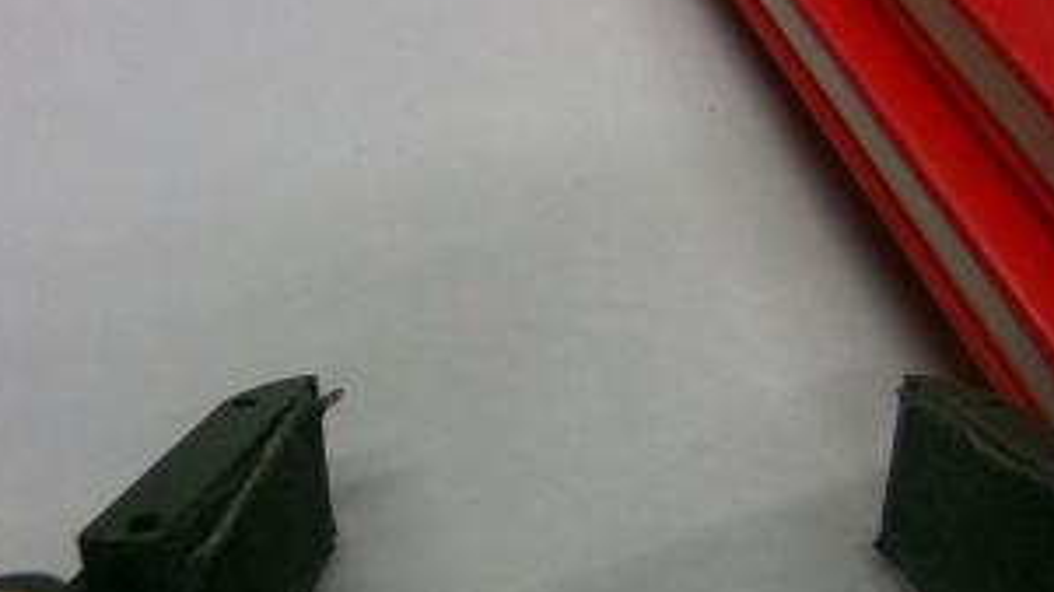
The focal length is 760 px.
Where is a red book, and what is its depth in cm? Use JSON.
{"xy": [863, 78], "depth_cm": 11.8}
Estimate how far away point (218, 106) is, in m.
0.142
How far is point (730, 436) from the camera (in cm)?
11.5
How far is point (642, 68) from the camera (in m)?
0.152
